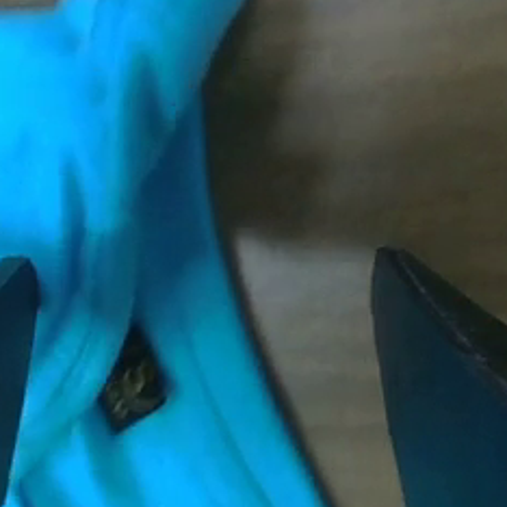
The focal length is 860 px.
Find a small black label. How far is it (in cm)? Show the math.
Pixel: (133, 395)
Edges: (102, 391), (157, 363)
Size in the image = √((157 - 102)² + (391 - 363)²) = 62 px
Real size ≈ 1.3 cm
Depth = focal length · real size / size in the image = 860 · 1.3 / 62 = 18.0 cm
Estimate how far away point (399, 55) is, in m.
0.141
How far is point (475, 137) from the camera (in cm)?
14.1
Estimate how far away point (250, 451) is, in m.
0.172
